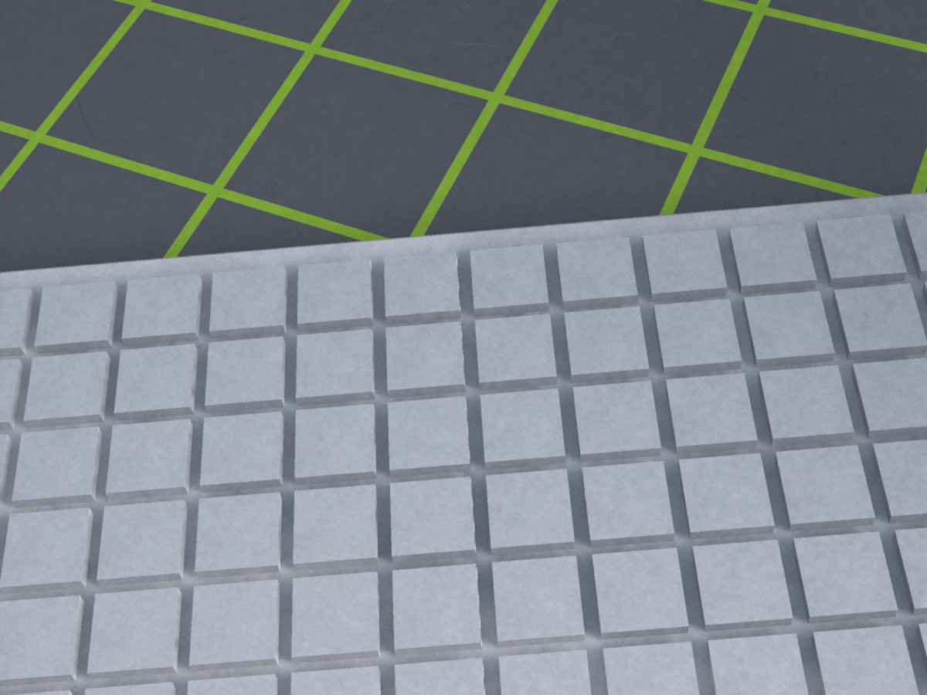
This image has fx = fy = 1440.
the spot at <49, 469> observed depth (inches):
11.5
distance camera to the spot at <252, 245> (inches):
13.5
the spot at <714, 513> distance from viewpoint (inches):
10.8
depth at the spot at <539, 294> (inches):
12.1
